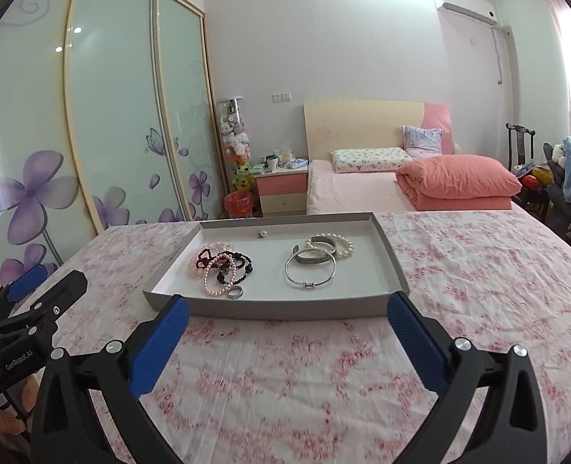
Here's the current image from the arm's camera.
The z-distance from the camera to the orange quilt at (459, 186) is 3.1 feet.
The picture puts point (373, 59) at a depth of 5.5 feet.
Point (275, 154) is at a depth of 7.3 feet.
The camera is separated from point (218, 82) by 6.4 feet.
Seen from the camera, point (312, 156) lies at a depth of 7.0 feet.
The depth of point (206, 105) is 6.3 feet.
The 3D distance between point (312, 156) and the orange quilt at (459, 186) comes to 4.7 feet.
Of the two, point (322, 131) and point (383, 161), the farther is point (322, 131).
